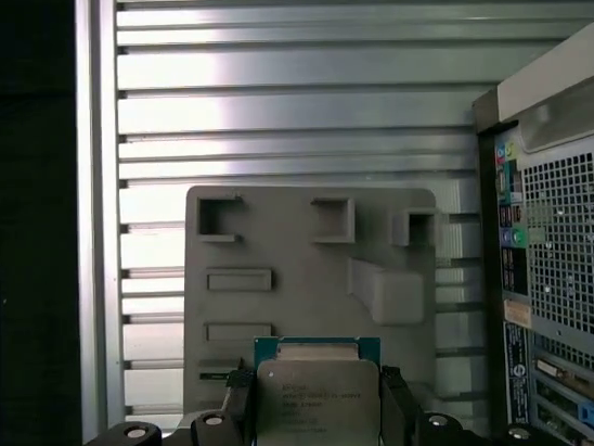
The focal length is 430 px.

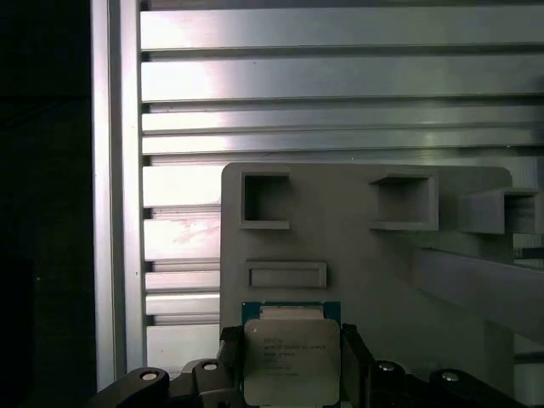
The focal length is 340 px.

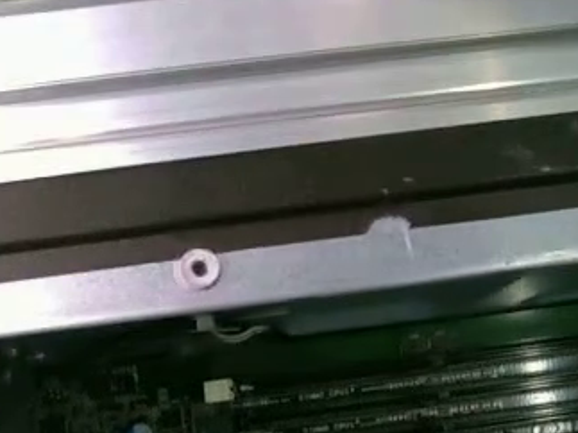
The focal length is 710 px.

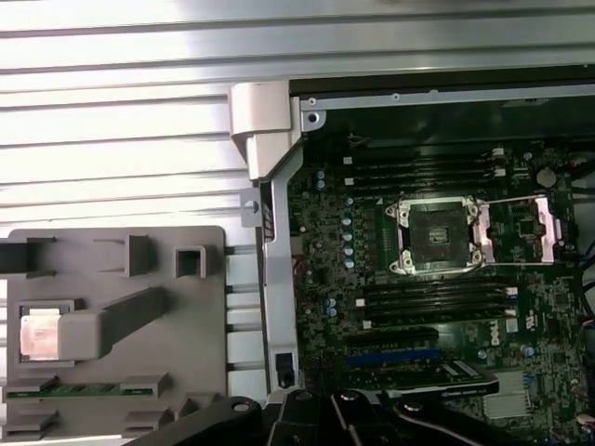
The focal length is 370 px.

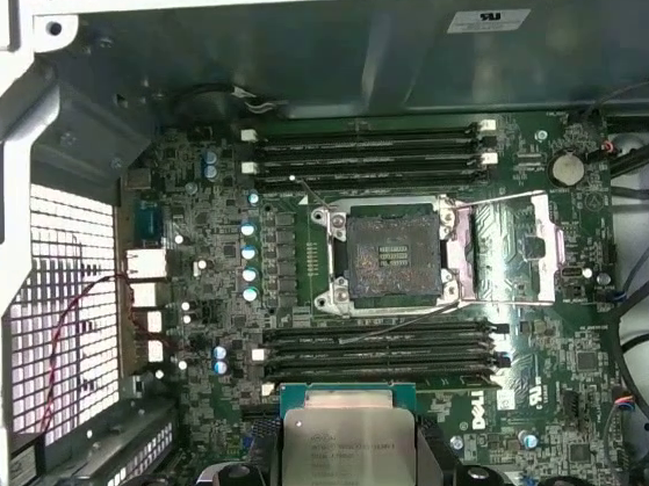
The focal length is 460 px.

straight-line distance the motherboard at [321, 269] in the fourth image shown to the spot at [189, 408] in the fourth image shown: 18.4 centimeters
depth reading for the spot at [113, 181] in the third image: 8.5 centimeters
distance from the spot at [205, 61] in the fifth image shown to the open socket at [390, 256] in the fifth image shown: 15.5 centimeters
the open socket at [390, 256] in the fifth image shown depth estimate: 29.4 centimeters
